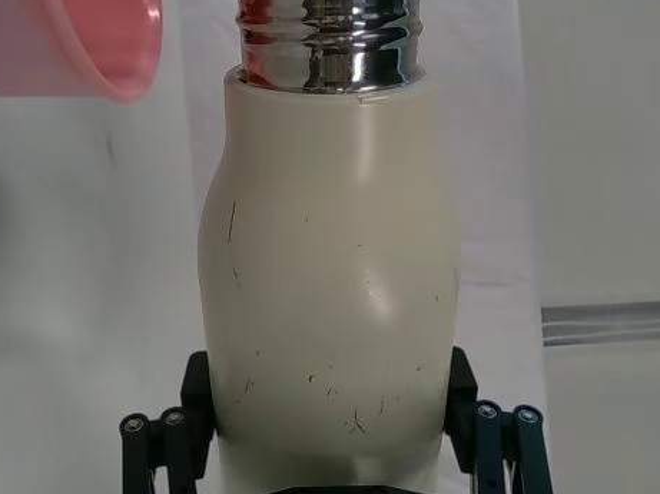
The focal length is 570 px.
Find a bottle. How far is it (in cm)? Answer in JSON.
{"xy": [331, 236], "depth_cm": 12.6}
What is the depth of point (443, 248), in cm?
13.9
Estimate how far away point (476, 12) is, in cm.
52.8
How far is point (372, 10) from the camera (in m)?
0.116
